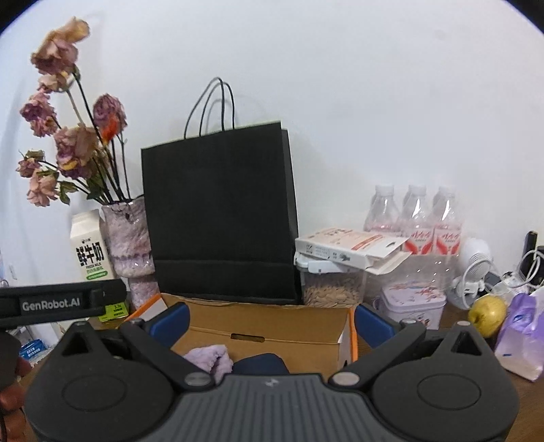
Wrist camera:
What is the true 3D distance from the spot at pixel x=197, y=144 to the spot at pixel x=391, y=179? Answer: 33.4 cm
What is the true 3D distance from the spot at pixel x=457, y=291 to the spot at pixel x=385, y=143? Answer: 31.6 cm
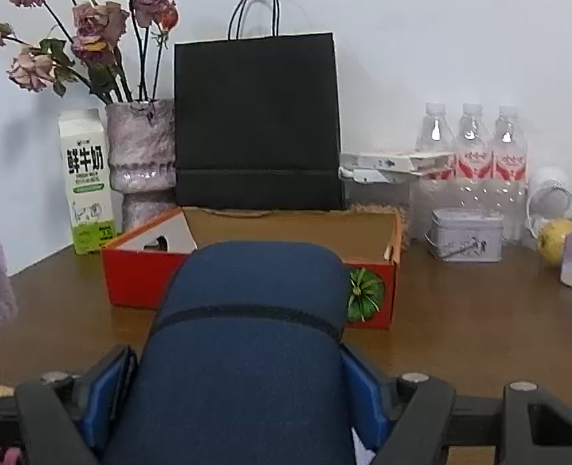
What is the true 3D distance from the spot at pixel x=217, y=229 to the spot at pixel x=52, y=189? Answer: 43.1 cm
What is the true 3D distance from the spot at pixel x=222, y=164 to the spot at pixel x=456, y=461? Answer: 57.0 cm
